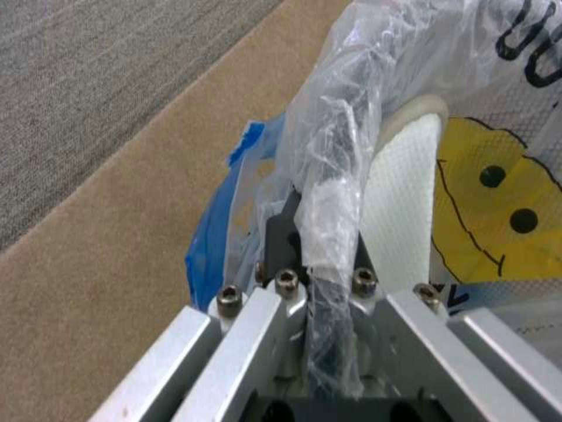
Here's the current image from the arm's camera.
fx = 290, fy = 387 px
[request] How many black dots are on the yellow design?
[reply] Two
[request] What's the distance from my viewpoint to the spot at <65, 169>? Give it in meters. Tell me briefly.
[reply] 0.432 m from the camera.
[request] closer one? the spot at <484, 271> / the spot at pixel <403, 199>
Tell me briefly.
[reply] the spot at pixel <403, 199>
[request] Now find how far the spot at <458, 224> is from the spot at pixel <403, 199>. Give it in meters. Tell me briefly.
[reply] Straight line: 0.087 m.
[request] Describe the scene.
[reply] A metal gripper is closed around crumpled clear plastic. Beside it are a piece of blue plastic, a white textured item with a beige edge, and a yellow printed design with black markings. Brown and grey flooring fills the left side.
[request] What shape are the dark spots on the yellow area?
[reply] Round
